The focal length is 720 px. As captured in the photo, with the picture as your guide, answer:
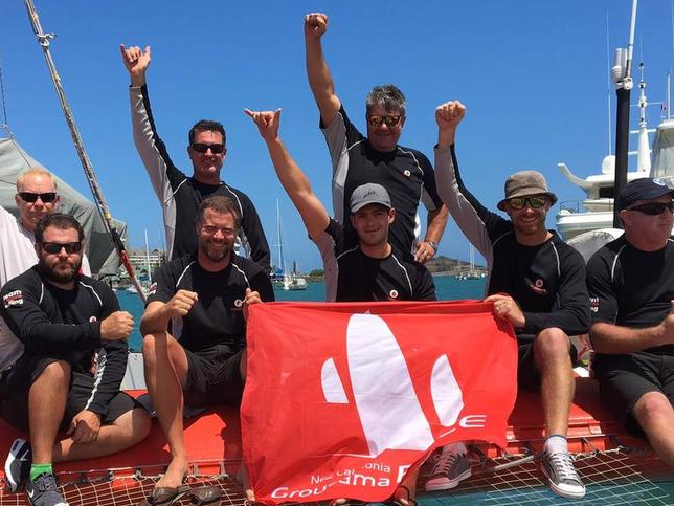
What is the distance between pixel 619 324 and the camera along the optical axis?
4844 millimetres

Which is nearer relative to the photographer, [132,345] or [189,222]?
[189,222]

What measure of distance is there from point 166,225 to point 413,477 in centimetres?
255

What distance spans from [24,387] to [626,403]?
368 centimetres

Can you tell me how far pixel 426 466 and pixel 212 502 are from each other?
4.37ft

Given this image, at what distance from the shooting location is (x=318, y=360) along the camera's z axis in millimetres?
4336

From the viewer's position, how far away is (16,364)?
4167 mm

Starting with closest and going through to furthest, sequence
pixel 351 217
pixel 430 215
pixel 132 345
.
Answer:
pixel 351 217
pixel 430 215
pixel 132 345

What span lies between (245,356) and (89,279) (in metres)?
1.13

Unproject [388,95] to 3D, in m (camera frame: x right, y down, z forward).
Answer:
(0.37, -1.13, 5.33)

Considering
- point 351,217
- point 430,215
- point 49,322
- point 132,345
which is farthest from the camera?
point 132,345

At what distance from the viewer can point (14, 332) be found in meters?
4.09

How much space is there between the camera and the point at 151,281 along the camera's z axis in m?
4.73

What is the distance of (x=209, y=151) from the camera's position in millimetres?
5199

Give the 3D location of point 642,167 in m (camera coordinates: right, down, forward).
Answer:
(9.55, -2.66, 23.72)

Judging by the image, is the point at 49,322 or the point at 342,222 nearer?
the point at 49,322

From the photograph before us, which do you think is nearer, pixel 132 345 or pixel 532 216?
pixel 532 216

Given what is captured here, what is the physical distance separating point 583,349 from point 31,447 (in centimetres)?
437

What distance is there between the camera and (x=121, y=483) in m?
4.16

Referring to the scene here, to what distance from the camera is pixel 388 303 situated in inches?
182

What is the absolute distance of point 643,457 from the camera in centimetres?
466

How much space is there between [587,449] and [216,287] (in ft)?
8.71

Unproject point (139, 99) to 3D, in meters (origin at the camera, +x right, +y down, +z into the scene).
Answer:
(-1.46, -1.13, 5.26)
